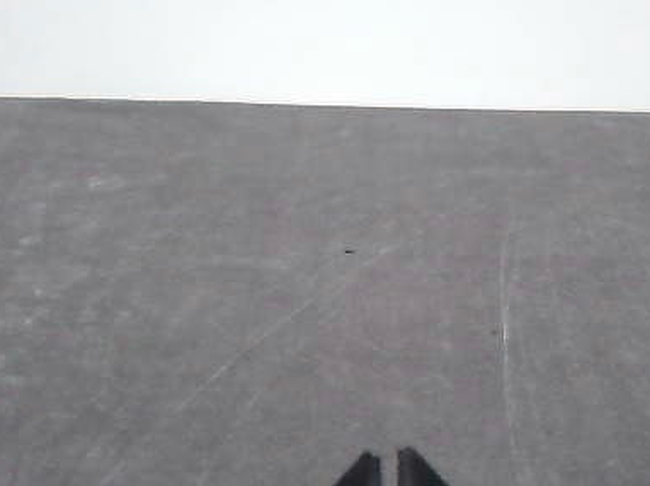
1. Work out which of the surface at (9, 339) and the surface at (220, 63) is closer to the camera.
the surface at (9, 339)
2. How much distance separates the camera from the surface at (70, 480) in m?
around 0.292 metres
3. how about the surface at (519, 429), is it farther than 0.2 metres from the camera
yes
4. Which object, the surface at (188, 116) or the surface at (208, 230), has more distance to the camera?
the surface at (188, 116)
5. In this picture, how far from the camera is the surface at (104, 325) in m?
around 0.386 metres
